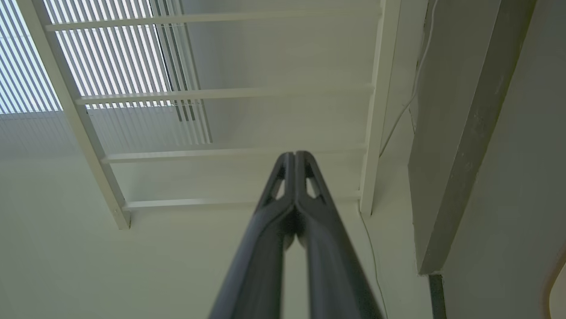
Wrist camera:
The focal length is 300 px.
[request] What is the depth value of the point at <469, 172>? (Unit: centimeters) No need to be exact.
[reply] 75
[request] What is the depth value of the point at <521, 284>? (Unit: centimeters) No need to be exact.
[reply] 63
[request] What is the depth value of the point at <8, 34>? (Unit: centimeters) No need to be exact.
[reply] 91
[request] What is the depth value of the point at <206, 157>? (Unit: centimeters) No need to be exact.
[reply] 91
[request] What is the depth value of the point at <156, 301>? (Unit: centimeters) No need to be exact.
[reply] 99
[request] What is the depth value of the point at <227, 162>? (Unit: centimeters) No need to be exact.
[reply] 106
